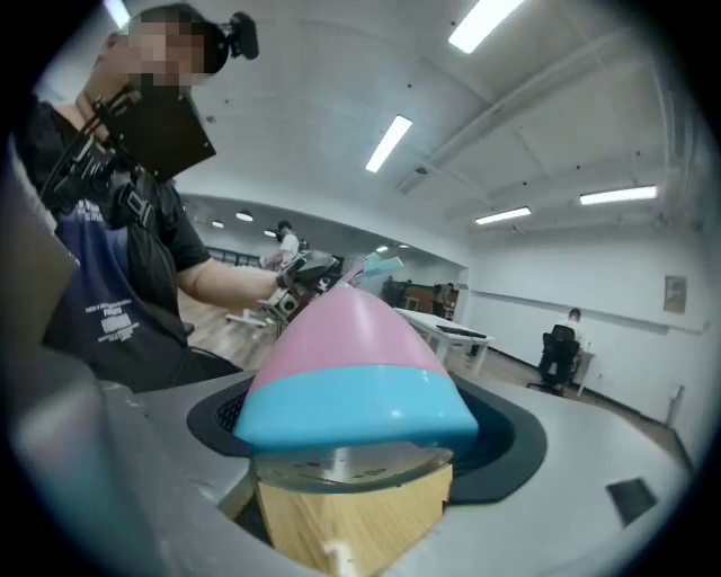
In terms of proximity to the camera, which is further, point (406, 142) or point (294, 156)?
point (294, 156)

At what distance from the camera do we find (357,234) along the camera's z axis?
6189 millimetres

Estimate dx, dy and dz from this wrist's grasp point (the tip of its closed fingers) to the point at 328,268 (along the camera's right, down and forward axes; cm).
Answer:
(-4.8, -8.5, 18.8)

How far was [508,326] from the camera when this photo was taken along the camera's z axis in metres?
3.856

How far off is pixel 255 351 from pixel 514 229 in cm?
621.8

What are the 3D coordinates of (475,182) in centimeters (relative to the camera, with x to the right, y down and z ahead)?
(262.7, -237.7, 304.3)

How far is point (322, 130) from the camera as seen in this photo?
107.93 inches

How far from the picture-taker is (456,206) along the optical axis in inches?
168.63

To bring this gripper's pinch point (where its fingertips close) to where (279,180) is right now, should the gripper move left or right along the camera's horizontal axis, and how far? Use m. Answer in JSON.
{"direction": "left", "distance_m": 1.941}

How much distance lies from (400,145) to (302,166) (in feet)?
7.776

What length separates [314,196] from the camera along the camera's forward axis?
12.675 ft

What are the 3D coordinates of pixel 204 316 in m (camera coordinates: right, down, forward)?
(-2.320, 0.434, 2.009)

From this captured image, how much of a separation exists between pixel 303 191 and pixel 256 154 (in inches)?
61.86

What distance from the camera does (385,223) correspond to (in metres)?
4.481

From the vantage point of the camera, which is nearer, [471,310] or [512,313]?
[512,313]

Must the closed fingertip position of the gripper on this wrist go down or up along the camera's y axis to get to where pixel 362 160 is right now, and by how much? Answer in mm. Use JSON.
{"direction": "up", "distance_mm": 3200}

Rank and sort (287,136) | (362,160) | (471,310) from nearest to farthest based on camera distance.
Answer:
1. (287,136)
2. (362,160)
3. (471,310)

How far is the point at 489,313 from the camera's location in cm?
456.6

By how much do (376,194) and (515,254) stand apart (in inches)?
168.96

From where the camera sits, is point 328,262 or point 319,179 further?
point 319,179

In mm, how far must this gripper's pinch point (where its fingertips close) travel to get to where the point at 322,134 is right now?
4402

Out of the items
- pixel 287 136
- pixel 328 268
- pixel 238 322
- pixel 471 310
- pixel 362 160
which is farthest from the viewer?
pixel 471 310

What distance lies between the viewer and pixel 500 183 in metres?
2.709

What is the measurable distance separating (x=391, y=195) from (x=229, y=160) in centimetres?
438.6

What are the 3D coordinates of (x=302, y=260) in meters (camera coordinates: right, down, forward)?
(-0.118, -0.054, 0.339)

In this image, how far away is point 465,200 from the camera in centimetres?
384.4

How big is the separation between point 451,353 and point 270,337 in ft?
12.085
